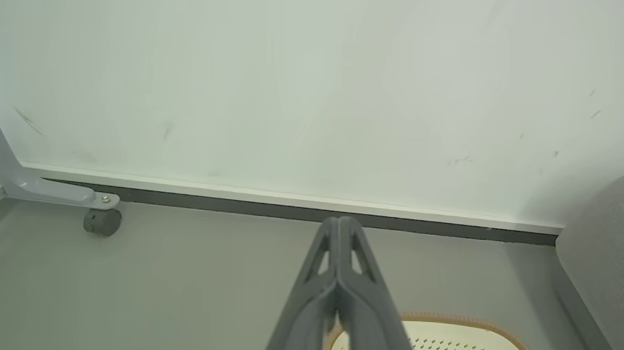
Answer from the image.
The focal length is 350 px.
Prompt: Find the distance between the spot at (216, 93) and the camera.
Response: 0.633 meters

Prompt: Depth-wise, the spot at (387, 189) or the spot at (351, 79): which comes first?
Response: The spot at (351, 79)

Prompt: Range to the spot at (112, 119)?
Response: 0.671 meters

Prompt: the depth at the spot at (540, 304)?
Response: 0.648 meters

